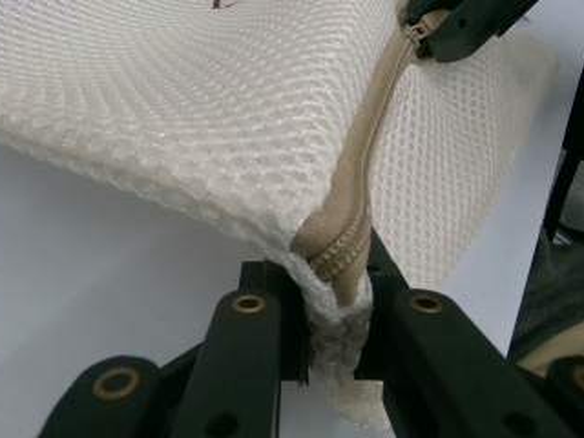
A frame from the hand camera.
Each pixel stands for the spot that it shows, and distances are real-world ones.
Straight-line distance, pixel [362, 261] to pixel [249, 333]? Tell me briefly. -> Roughly 2.8 centimetres in a straight line.
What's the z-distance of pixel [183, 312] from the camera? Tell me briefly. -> About 11.0 centimetres.
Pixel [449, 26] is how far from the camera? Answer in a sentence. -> The camera is 14.2 centimetres from pixel [449, 26].
